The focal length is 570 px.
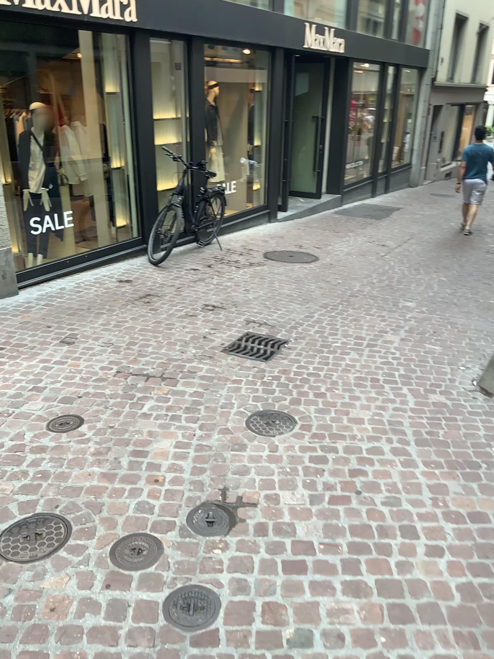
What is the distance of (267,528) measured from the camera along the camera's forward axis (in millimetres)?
2385

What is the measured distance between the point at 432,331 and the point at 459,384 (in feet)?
3.31

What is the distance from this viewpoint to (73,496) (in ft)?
8.39

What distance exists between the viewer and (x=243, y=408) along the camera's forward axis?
3.40 meters

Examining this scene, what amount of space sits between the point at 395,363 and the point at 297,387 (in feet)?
2.73

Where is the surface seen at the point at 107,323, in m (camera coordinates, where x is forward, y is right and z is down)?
(4.73, -1.16, -0.05)

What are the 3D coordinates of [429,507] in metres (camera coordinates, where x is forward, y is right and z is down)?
(2.51, 0.81, 0.78)

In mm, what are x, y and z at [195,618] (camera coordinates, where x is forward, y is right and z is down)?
(1949, -176, 992)

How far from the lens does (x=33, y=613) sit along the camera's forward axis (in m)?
1.95

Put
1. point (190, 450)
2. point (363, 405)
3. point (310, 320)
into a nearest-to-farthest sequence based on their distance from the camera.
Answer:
1. point (190, 450)
2. point (363, 405)
3. point (310, 320)

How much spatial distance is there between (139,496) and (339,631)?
108 cm

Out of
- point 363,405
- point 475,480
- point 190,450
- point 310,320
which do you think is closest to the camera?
point 475,480

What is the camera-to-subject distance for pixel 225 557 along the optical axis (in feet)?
7.30

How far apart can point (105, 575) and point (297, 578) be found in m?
0.72

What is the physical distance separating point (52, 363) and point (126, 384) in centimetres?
65

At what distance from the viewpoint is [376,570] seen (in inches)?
84.7

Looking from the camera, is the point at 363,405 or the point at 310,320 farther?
the point at 310,320

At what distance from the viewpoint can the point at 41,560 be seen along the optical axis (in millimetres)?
2192

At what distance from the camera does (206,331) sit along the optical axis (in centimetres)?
463

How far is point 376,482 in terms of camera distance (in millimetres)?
2677

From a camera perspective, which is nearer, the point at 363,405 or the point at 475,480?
the point at 475,480

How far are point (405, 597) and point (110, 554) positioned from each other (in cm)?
112
